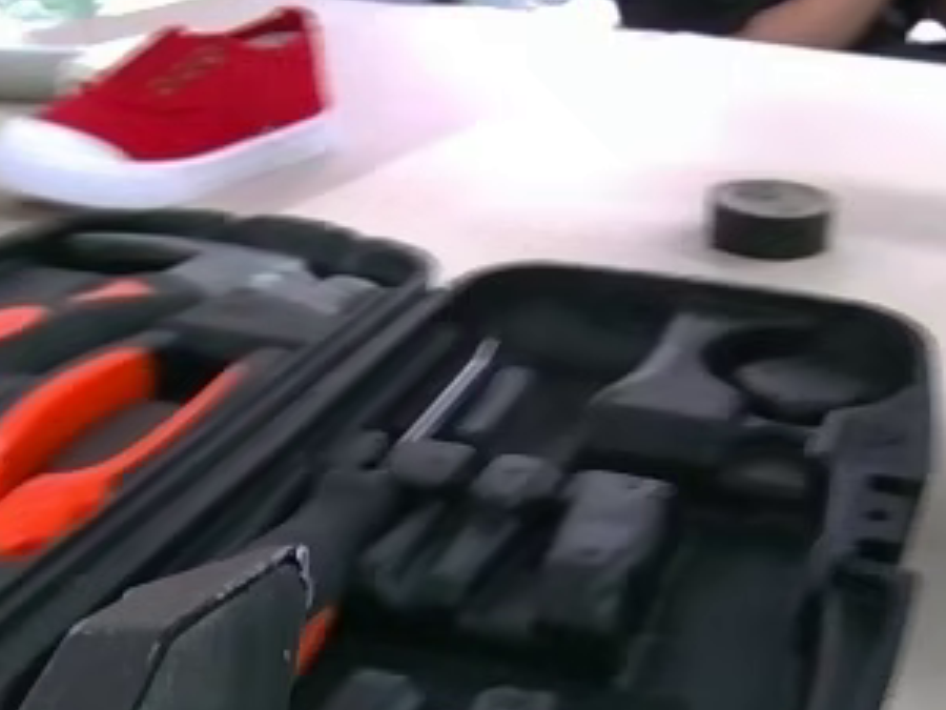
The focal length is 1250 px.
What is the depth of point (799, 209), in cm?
46.9
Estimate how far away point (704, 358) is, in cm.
34.0
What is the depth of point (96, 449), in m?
0.292
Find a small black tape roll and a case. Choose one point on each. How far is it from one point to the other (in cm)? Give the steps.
Small black tape roll: at (764, 222), depth ≈ 46.2 cm
Case: at (597, 657), depth ≈ 23.9 cm
Difference in the image plane ≈ 14.9 cm
Depth difference = 46.2 − 23.9 = 22.3 cm
Distance = √(difference in the image plane² + depth difference²) = √(14.9² + 22.3²) = 26.8 cm
